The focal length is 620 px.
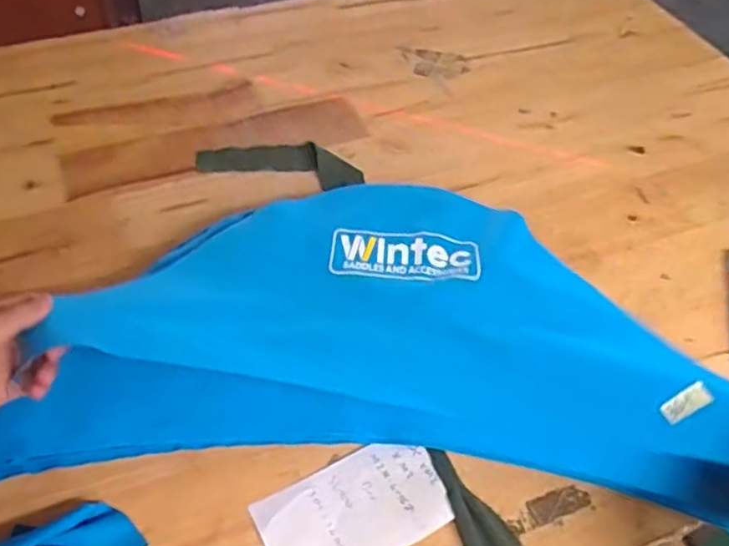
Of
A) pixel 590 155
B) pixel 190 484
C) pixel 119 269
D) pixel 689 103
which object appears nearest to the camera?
pixel 190 484

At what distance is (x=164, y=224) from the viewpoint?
0.61 metres

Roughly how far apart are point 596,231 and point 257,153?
374 millimetres

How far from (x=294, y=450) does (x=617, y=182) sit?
18.61 inches

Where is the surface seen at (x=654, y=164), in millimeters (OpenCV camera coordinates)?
(328, -124, 744)

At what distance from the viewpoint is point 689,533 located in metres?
1.10

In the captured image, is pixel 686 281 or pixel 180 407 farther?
pixel 686 281

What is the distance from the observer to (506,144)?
0.74 metres

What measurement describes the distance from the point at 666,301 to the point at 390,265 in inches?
11.19

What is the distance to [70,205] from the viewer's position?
60.9 centimetres

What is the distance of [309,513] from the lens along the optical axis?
45.1 cm

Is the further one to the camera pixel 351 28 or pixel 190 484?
pixel 351 28

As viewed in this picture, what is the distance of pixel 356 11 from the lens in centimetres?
87.8

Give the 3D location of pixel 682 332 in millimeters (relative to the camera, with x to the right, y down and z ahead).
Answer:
(289, 55, 595)

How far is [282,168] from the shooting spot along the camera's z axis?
68.5 centimetres

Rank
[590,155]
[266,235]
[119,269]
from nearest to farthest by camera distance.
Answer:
[266,235]
[119,269]
[590,155]

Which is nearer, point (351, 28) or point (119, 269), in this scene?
point (119, 269)

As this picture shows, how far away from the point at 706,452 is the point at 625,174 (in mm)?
373

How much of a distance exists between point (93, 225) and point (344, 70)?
14.78 inches

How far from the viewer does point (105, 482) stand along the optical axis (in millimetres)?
447

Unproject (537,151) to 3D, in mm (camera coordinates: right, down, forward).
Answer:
(197, -140, 738)

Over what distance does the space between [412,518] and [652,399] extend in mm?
191

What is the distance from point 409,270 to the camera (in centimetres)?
52.5
